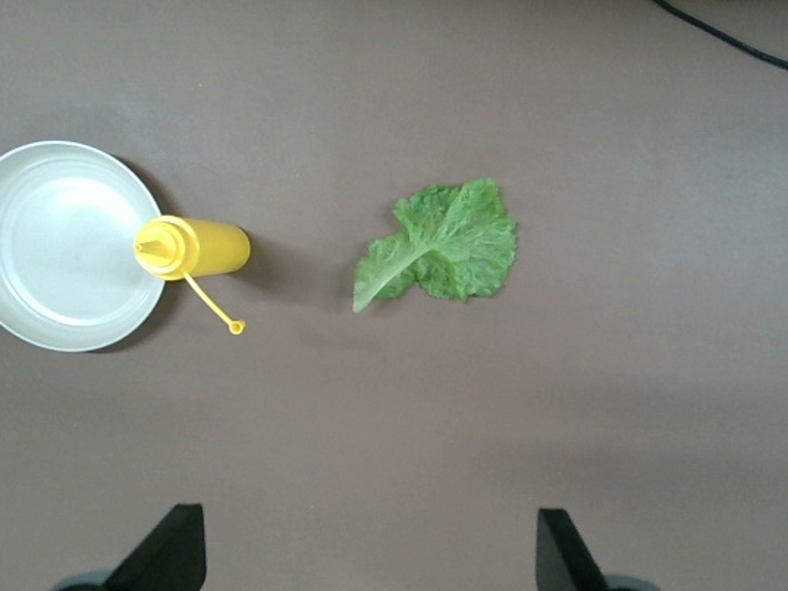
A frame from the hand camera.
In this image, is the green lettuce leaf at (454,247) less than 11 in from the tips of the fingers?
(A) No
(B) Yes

A

